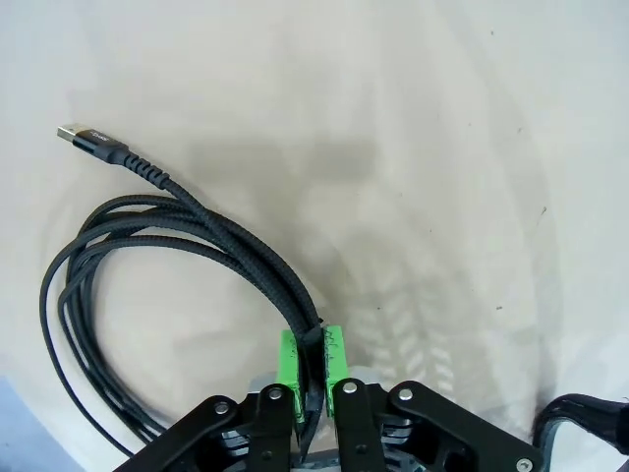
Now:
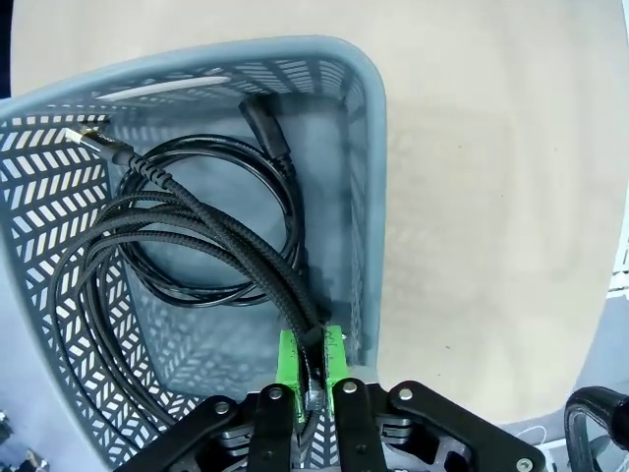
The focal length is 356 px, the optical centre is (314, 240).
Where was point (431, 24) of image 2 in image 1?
[555, 322]
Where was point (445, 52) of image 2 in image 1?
[563, 342]
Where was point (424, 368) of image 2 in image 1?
out of view
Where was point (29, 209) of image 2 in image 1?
out of view
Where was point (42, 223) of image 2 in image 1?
out of view
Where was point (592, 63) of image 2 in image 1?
out of view
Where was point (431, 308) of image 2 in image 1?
out of view
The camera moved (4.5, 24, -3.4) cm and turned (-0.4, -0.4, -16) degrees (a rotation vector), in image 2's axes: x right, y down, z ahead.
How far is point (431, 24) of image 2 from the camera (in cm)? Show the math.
In image 1: (555, 322)
Lens distortion: too large to triangulate
Depth by eye ≈ 21.0 cm
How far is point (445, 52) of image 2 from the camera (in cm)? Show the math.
In image 1: (563, 342)
Lens distortion: too large to triangulate
Depth by eye ≈ 21.7 cm
